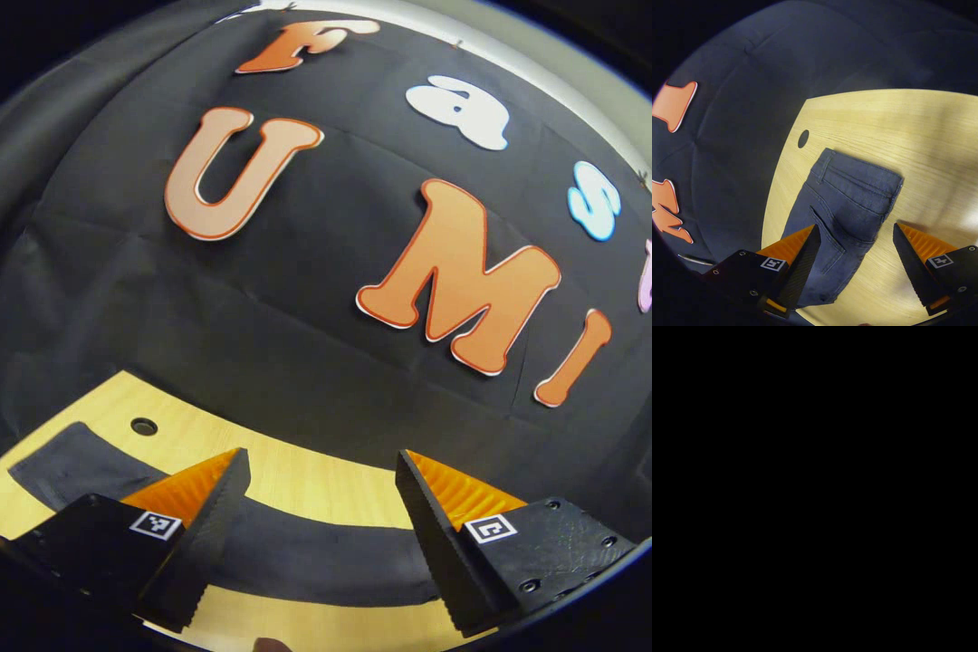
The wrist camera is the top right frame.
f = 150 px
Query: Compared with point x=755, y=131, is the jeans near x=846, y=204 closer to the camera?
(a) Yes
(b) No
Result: (a)
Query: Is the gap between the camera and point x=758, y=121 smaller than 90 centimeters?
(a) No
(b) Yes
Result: (b)
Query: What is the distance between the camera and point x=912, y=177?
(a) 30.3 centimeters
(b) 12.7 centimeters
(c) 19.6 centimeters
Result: (b)
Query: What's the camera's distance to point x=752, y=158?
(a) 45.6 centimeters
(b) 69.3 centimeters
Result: (a)
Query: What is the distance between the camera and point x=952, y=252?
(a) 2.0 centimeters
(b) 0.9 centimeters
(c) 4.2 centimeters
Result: (c)
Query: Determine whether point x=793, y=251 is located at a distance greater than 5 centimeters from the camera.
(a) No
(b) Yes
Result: (b)
